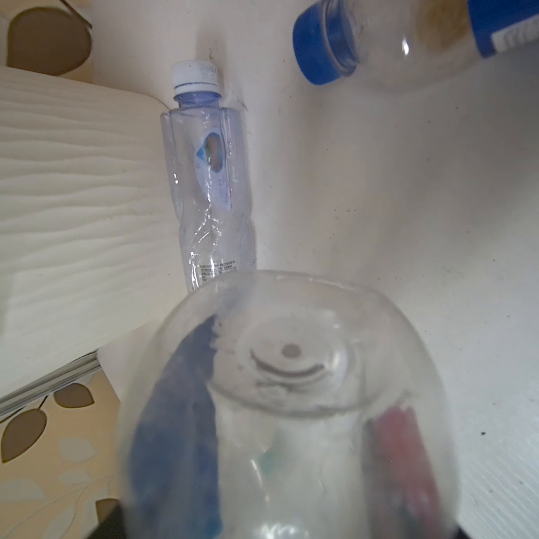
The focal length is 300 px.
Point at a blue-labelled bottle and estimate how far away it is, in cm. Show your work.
Pixel: (204, 135)
Opposite edges: (168, 178), (246, 167)
Size in the image = sqrt((246 - 168)**2 + (178 - 167)**2) = 79 px
Actual size ~ 5.7 cm
Distance from the camera = focal length * actual size / size in the image = 300 * 5.7 / 79 = 21.6 cm
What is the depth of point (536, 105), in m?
0.121
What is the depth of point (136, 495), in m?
0.065
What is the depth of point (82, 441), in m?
0.652
